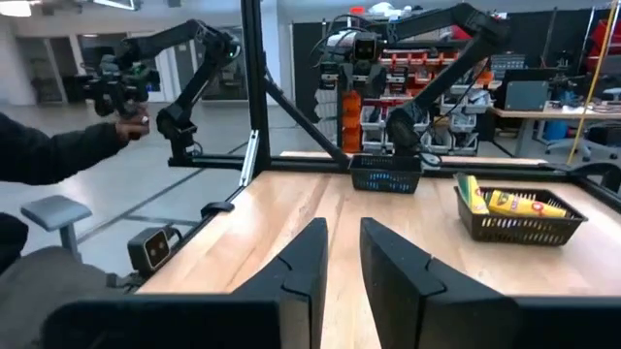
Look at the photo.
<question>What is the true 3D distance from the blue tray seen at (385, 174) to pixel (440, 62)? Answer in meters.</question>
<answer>Close to 2.060 m.</answer>
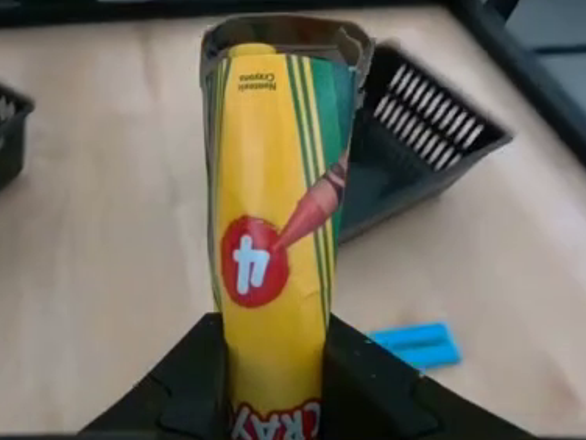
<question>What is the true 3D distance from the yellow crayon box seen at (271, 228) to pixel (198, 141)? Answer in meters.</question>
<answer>Close to 0.283 m.</answer>
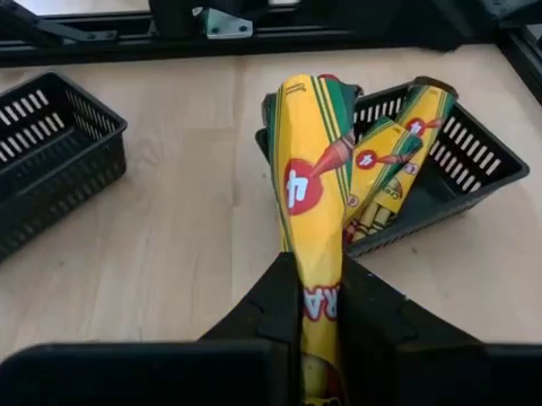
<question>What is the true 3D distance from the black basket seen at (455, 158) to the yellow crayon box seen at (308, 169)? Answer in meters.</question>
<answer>Close to 0.233 m.</answer>
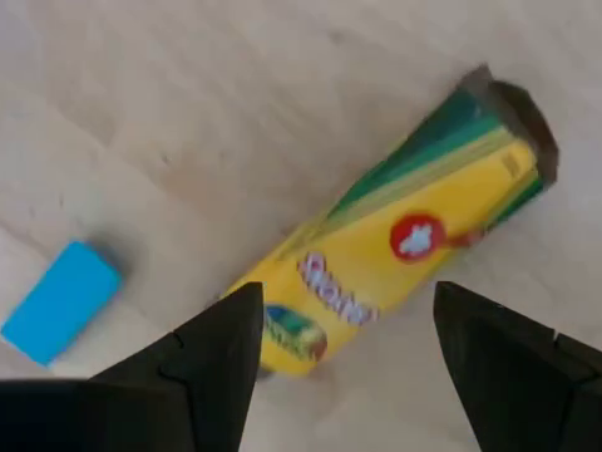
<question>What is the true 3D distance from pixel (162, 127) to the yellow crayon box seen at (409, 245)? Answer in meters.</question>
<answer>Close to 0.084 m.</answer>
